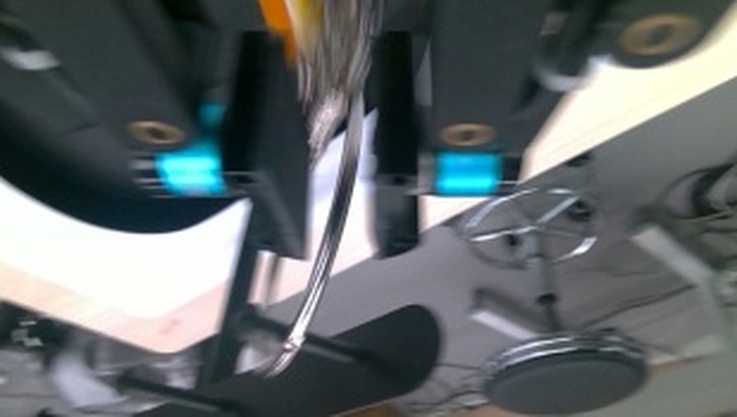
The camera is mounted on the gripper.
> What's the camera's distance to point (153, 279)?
468 mm
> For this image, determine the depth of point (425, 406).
2556 mm
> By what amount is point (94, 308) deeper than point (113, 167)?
176 mm
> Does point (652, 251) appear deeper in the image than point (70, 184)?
yes
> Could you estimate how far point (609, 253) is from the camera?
1527 mm
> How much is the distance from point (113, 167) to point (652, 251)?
1420 mm
